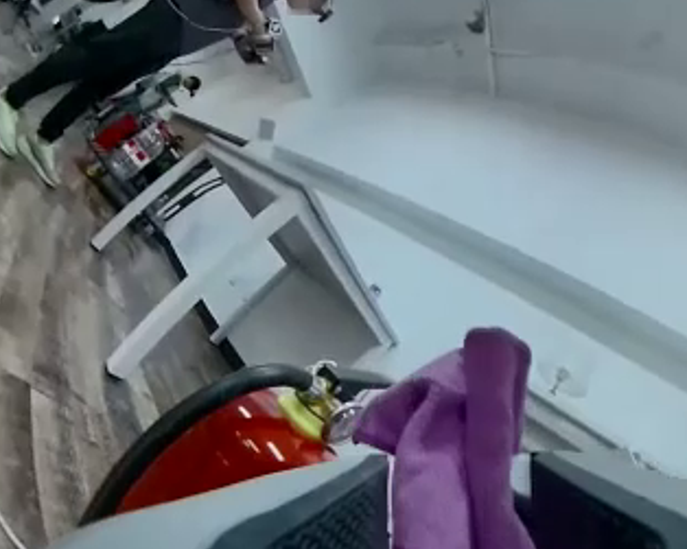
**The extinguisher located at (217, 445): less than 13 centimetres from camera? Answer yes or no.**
No.

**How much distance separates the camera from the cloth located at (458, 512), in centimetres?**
Somewhere near 10.1 centimetres.

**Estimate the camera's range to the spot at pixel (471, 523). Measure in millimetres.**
I'd estimate 98 millimetres.

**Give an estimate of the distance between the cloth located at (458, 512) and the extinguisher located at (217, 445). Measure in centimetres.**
They're about 14.0 centimetres apart.

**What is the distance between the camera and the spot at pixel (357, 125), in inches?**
Approximately 115.6 inches.

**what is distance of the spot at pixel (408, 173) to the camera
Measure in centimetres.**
Somewhere near 220.7 centimetres.

